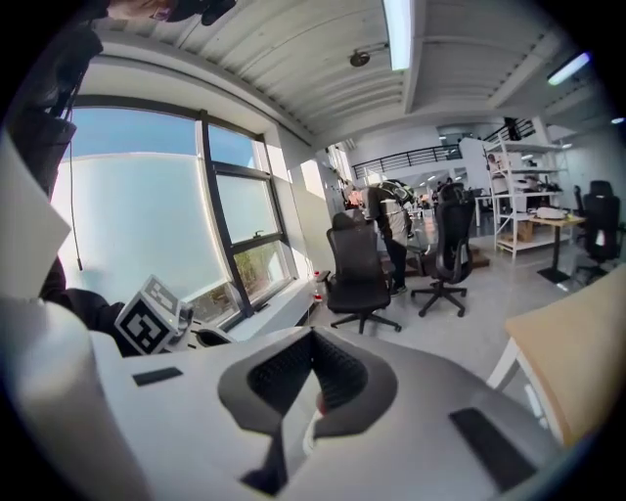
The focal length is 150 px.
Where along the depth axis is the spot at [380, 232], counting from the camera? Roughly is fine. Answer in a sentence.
The spot at [380, 232] sits about 167 cm away.
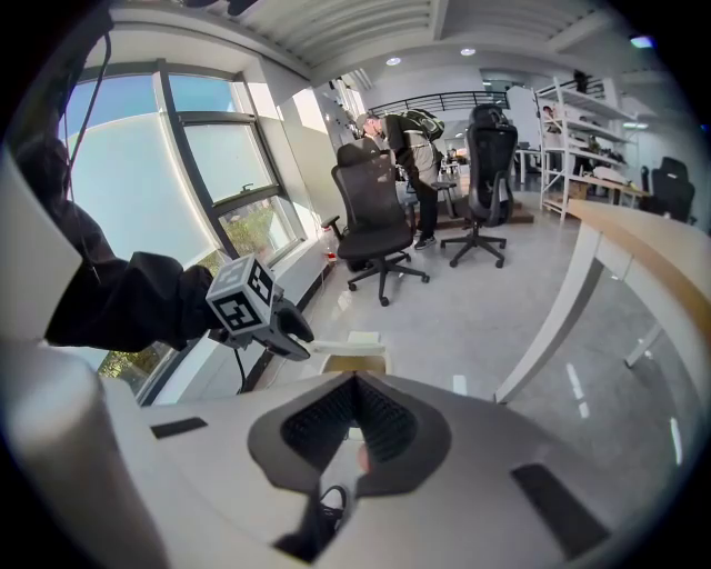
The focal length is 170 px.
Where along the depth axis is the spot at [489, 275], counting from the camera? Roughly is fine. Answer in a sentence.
The spot at [489, 275] sits about 110 cm away.
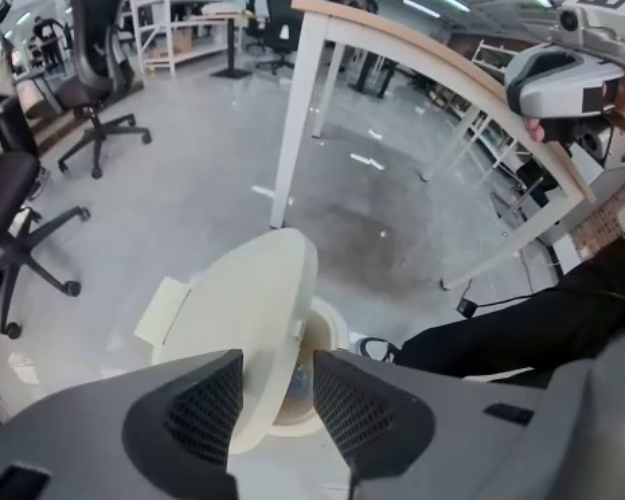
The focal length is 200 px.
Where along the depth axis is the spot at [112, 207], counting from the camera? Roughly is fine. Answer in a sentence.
The spot at [112, 207] sits about 67 cm away.
